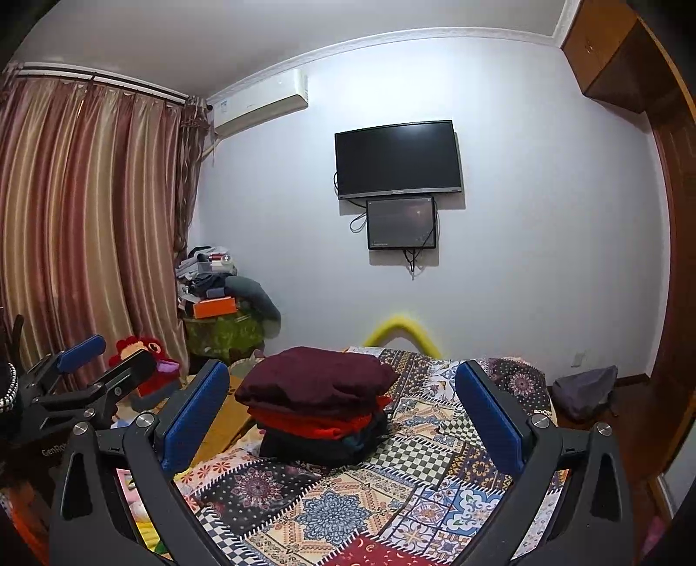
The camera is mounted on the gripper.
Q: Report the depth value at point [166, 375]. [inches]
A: 39.7 in
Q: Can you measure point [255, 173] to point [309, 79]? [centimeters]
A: 83.7 cm
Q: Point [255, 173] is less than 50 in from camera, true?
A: No
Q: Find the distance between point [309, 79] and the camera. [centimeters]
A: 150.0 cm
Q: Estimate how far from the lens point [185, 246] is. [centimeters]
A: 192.4 cm
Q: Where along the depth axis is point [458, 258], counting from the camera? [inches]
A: 55.5 in
